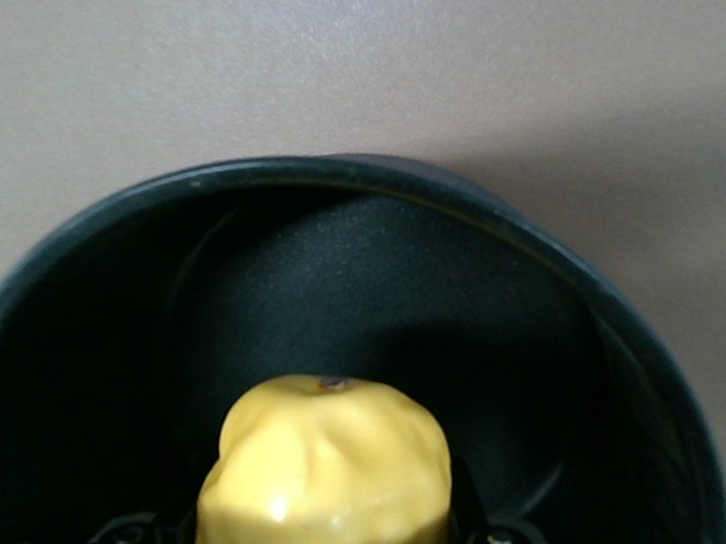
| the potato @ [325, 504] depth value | 11.1 centimetres |
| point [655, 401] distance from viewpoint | 11.8 centimetres |
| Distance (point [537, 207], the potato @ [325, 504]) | 11.6 centimetres |
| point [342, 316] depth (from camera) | 19.9 centimetres |
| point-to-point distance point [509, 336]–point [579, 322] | 2.3 centimetres |
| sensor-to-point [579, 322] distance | 18.6 centimetres |
